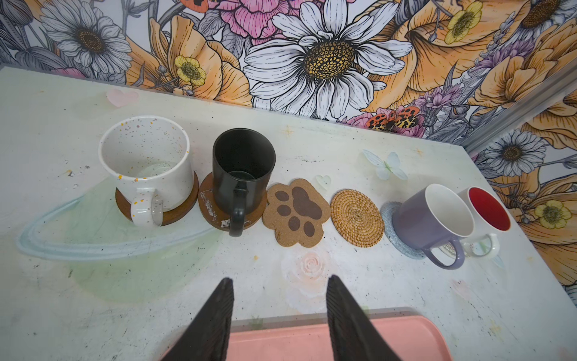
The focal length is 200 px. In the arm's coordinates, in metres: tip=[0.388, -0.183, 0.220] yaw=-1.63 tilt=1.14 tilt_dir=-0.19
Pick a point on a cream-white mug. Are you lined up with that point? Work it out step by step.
Cream-white mug: at (145, 147)
Going straight down, the gripper lands at: (236, 323)
Error right in the image ≈ -0.151 m
Error up in the image ≈ 0.180 m
Image right, in the arm's axes = (cos(yaw), sin(yaw)) = (cos(-1.63), sin(-1.63)) = (-0.059, -0.998)
Image up, in the arm's axes = (-sin(yaw), cos(yaw)) = (0.998, -0.059)
Move = error right × image right + error up × image up = -0.151 × (-0.059, -0.998) + 0.180 × (0.998, -0.059) = (0.189, 0.140) m
Goal = tip + move = (0.388, -0.183) + (0.189, 0.140) = (0.577, -0.043) m
Length of the move = √(0.189² + 0.140²) = 0.235 m
Lined up (within 0.02 m)? 0.235 ≥ 0.02, so no
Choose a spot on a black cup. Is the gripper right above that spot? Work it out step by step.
Black cup: at (243, 152)
Going straight down, the gripper lands at: (236, 323)
Error right in the image ≈ -0.021 m, ignoring height (the point only appears right of the landing spot because of the viewpoint)
Error up in the image ≈ 0.195 m
Image right, in the arm's axes = (cos(yaw), sin(yaw)) = (cos(-1.63), sin(-1.63)) = (-0.059, -0.998)
Image up, in the arm's axes = (-sin(yaw), cos(yaw)) = (0.998, -0.059)
Move = error right × image right + error up × image up = -0.021 × (-0.059, -0.998) + 0.195 × (0.998, -0.059) = (0.196, 0.009) m
Goal = tip + move = (0.388, -0.183) + (0.196, 0.009) = (0.584, -0.174) m
Length of the move = √(0.196² + 0.009²) = 0.196 m
Lined up (within 0.02 m)? 0.196 ≥ 0.02, so no
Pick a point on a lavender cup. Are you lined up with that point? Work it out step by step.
Lavender cup: at (433, 221)
Going straight down, the gripper lands at: (236, 323)
Error right in the image ≈ 0.277 m
Error up in the image ≈ 0.116 m
Image right, in the arm's axes = (cos(yaw), sin(yaw)) = (cos(-1.63), sin(-1.63)) = (-0.059, -0.998)
Image up, in the arm's axes = (-sin(yaw), cos(yaw)) = (0.998, -0.059)
Move = error right × image right + error up × image up = 0.277 × (-0.059, -0.998) + 0.116 × (0.998, -0.059) = (0.099, -0.283) m
Goal = tip + move = (0.388, -0.183) + (0.099, -0.283) = (0.487, -0.466) m
Length of the move = √(0.099² + (-0.283)²) = 0.300 m
Lined up (within 0.02 m)? 0.300 ≥ 0.02, so no
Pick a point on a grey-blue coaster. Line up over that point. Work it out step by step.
Grey-blue coaster: at (389, 207)
Going straight down, the gripper lands at: (236, 323)
Error right in the image ≈ 0.287 m
Error up in the image ≈ 0.182 m
Image right, in the arm's axes = (cos(yaw), sin(yaw)) = (cos(-1.63), sin(-1.63)) = (-0.059, -0.998)
Image up, in the arm's axes = (-sin(yaw), cos(yaw)) = (0.998, -0.059)
Move = error right × image right + error up × image up = 0.287 × (-0.059, -0.998) + 0.182 × (0.998, -0.059) = (0.165, -0.297) m
Goal = tip + move = (0.388, -0.183) + (0.165, -0.297) = (0.553, -0.480) m
Length of the move = √(0.165² + (-0.297)²) = 0.340 m
Lined up to begin with (within 0.02 m)? 0.340 ≥ 0.02, so no
